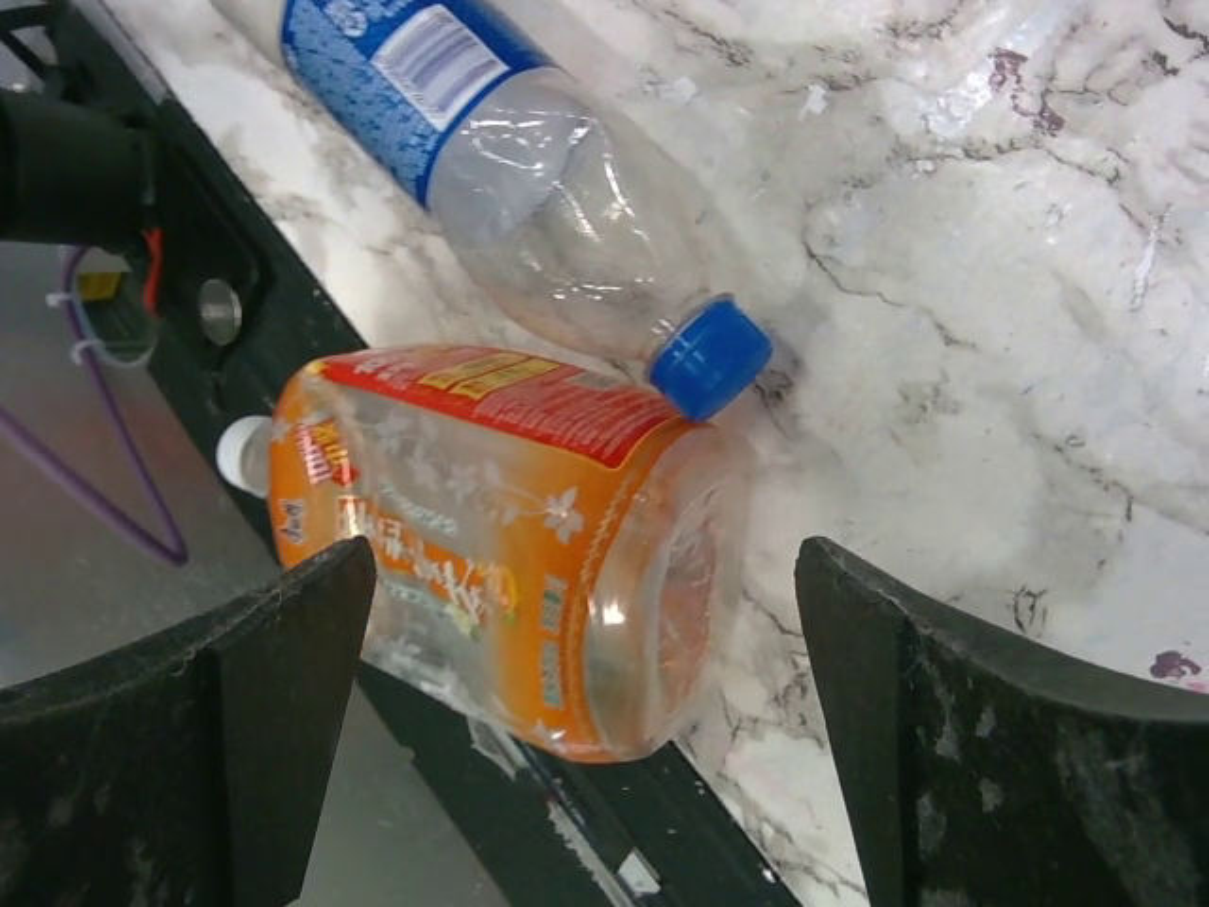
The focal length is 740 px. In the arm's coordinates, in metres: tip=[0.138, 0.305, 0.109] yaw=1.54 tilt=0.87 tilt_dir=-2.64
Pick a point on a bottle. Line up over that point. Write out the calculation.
Bottle: pixel (543, 188)
Where the gripper would land: (662, 519)
Offset right in the image ~ -0.035 m
Offset up in the image ~ 0.082 m
Image right, in the arm's axes = (cos(yaw), sin(yaw)) = (cos(1.54), sin(1.54)) = (0.031, 1.000)
Image up, in the arm's axes = (-sin(yaw), cos(yaw)) = (-1.000, 0.031)
Move = offset right * image right + offset up * image up = -0.035 * (0.031, 1.000) + 0.082 * (-1.000, 0.031) = (-0.083, -0.032) m
Target = tip + move = (0.138, 0.305) + (-0.083, -0.032) = (0.055, 0.273) m
Distance to move = sqrt((-0.083)**2 + (-0.032)**2) = 0.089 m
Lined up already (within 0.02 m)? 0.089 >= 0.02, so no
